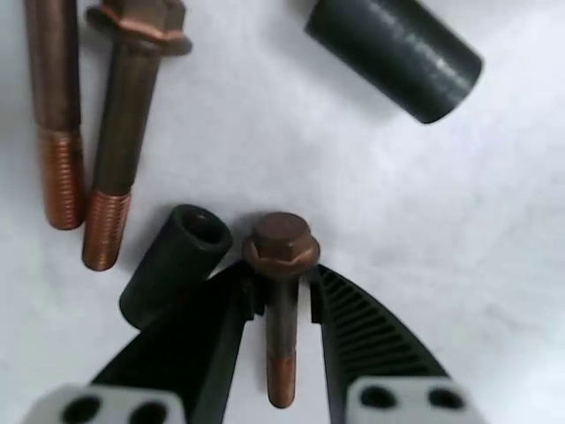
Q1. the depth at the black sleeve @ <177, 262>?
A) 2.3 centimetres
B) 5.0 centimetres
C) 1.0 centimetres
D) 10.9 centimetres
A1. D

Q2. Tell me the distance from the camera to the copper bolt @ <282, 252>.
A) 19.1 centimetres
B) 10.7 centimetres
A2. B

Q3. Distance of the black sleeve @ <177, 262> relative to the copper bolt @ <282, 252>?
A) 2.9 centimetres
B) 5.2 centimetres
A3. A

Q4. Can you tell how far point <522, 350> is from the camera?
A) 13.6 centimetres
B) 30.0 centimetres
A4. A

